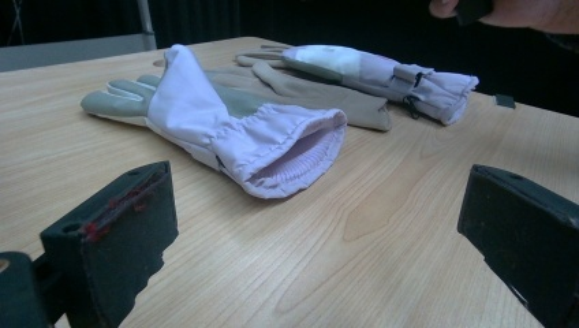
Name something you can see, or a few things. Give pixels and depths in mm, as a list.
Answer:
- tan glove (321,96): 336 mm

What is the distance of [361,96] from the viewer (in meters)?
0.34

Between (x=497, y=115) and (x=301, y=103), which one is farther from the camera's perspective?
(x=497, y=115)

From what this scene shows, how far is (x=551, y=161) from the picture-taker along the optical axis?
10.44 inches

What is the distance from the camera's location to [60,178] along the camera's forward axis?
0.669ft

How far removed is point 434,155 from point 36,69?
50.2 centimetres

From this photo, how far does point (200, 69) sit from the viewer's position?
258 mm

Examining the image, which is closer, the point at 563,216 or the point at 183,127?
the point at 563,216

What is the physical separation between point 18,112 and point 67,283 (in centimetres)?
32.3

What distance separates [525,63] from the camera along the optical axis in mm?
404

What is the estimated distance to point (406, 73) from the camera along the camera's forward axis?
0.33 m

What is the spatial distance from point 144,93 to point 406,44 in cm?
43.1

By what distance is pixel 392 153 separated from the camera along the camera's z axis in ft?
0.85

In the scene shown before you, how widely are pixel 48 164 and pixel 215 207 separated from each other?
13.5 cm

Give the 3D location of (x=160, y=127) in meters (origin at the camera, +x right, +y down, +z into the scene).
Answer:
(-0.100, -0.028, 0.231)

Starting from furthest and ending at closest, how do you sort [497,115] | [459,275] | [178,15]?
[178,15] > [497,115] > [459,275]

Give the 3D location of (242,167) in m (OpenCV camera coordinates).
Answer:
(-0.027, 0.002, 0.178)

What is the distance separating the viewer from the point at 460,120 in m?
0.33
